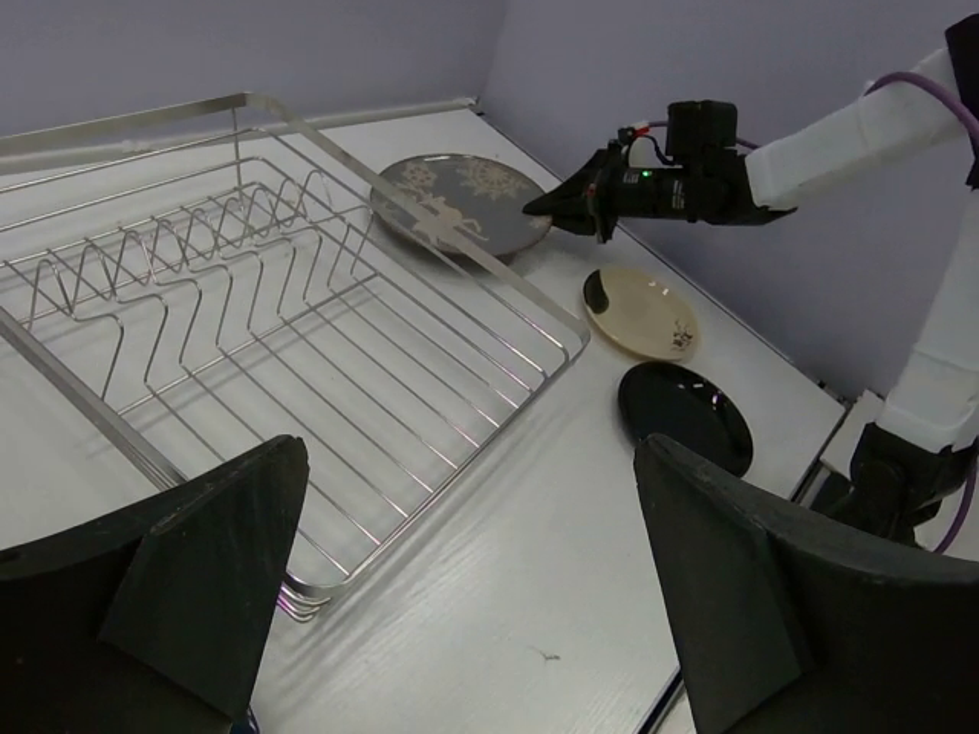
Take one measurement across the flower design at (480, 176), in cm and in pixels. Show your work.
Physical span ~ 8.3 cm
Opposite edges: (458, 168), (518, 191)
Apparent span = sqrt((518 - 458)**2 + (191 - 168)**2) = 64 px
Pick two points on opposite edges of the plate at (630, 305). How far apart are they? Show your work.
Physical span ~ 15.2 cm
Opposite edges: (589, 277), (694, 352)
Apparent span = sqrt((694 - 589)**2 + (352 - 277)**2) = 129 px
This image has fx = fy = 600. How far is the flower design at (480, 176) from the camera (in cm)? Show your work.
Distance from the camera = focal length * physical span / apparent span = 600 * 8.3 / 64 = 77.8 cm
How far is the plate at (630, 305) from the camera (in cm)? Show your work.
Distance from the camera = focal length * physical span / apparent span = 600 * 15.2 / 129 = 70.7 cm
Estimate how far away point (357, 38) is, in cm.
75.2
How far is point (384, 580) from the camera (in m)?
0.414
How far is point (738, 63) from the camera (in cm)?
72.9
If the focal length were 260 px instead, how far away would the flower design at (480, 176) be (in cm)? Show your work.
Distance from the camera = focal length * physical span / apparent span = 260 * 8.3 / 64 = 33.7 cm
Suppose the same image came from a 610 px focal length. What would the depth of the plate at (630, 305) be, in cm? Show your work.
Distance from the camera = focal length * physical span / apparent span = 610 * 15.2 / 129 = 71.9 cm
